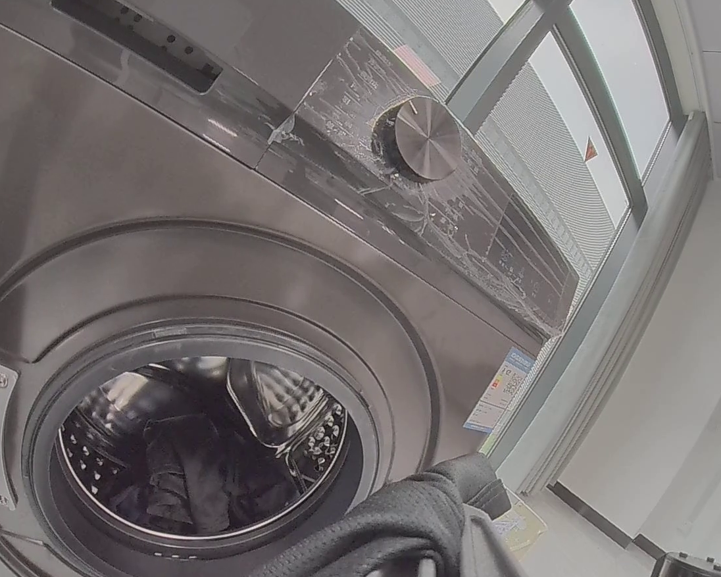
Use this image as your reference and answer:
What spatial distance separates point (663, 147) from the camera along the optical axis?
166.8cm

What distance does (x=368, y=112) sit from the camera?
0.214 m

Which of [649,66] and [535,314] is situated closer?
[535,314]

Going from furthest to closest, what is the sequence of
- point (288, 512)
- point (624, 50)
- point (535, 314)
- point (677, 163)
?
point (677, 163)
point (624, 50)
point (288, 512)
point (535, 314)

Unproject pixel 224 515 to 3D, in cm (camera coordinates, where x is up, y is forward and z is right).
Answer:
(-29.0, 39.1, -19.5)

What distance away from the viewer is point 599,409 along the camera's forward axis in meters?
1.843

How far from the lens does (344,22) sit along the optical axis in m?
0.196

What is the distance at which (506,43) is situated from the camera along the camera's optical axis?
1.000 meters

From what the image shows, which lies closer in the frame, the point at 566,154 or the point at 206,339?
the point at 206,339

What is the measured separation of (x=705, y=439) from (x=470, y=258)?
2502mm

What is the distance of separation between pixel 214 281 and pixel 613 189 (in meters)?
2.132

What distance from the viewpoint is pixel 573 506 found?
1.719 meters

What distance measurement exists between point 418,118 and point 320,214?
0.092m

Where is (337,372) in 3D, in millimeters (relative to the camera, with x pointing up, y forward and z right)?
(-67, 274, -20)

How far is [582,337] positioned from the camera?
5.663ft

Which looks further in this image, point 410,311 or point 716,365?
point 716,365

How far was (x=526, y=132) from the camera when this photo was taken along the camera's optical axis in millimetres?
1210

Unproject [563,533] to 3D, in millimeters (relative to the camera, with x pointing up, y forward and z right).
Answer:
(-1355, 1354, 1064)

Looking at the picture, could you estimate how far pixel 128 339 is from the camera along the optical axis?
0.669ft

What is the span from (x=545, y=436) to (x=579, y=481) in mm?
735

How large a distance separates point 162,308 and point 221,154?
0.101m

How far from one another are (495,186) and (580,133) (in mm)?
1529

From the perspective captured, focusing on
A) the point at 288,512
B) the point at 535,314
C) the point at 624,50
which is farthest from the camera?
the point at 624,50
